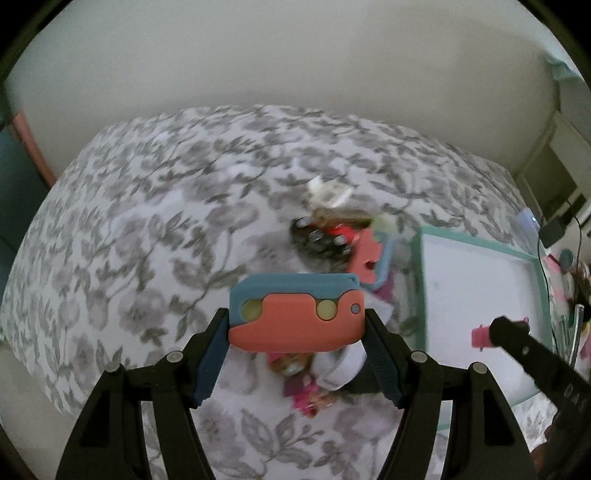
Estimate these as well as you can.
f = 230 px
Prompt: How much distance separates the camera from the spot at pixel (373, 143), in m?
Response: ~0.369 m

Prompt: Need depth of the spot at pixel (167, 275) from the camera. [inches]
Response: ~9.4 in

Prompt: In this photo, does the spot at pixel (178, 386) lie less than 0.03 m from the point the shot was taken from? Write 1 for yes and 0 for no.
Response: 0

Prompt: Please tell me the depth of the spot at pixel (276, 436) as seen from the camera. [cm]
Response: ~16.3 cm

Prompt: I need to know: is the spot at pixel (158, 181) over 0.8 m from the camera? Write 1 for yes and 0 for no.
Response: 0

